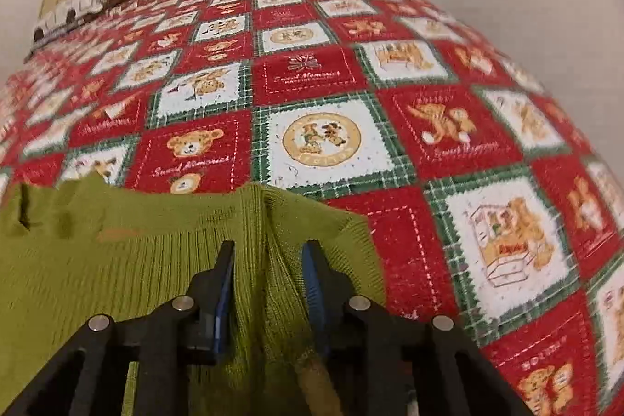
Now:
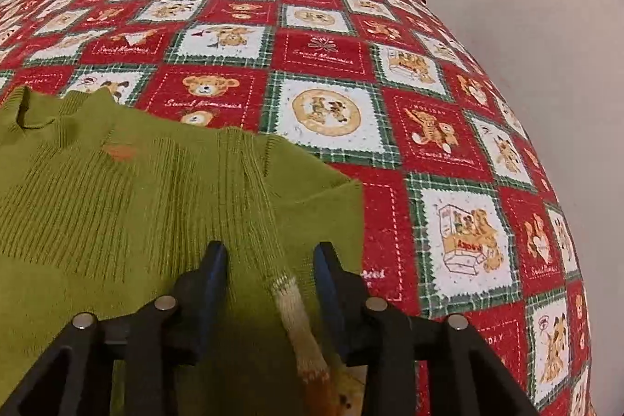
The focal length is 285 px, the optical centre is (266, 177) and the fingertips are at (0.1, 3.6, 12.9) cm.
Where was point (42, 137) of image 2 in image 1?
[44, 232]
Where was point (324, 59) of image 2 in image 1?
[309, 79]
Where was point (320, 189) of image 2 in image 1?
[327, 237]
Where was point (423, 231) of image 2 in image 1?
[456, 249]
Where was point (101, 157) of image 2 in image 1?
[99, 247]
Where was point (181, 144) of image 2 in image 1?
[173, 218]
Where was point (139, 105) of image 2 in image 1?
[128, 182]
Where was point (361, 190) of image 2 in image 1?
[375, 221]
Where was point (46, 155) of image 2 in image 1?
[49, 251]
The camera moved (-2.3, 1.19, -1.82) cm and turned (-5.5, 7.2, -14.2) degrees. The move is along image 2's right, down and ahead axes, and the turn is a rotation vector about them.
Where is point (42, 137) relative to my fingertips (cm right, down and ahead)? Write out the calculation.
In image 1: (44, 232)
Lens distortion: too large to triangulate
Estimated depth ≈ 15.1 cm
Right of the camera ≈ -15.5 cm
Down from the camera ≈ -2.8 cm
Offset = (right, down, depth) - fingertips = (-15.5, -2.8, 15.1) - (0.1, 3.6, 12.9) = (-15.6, -6.4, 2.2) cm
Between the fingers? no
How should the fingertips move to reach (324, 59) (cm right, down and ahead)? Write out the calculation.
In image 1: (309, 79)
Lens distortion: too large to triangulate
Estimated depth ≈ 23.8 cm
Right of the camera ≈ 5.3 cm
Down from the camera ≈ -10.7 cm
Offset = (right, down, depth) - fingertips = (5.3, -10.7, 23.8) - (0.1, 3.6, 12.9) = (5.2, -14.3, 10.9) cm
Between the fingers? no
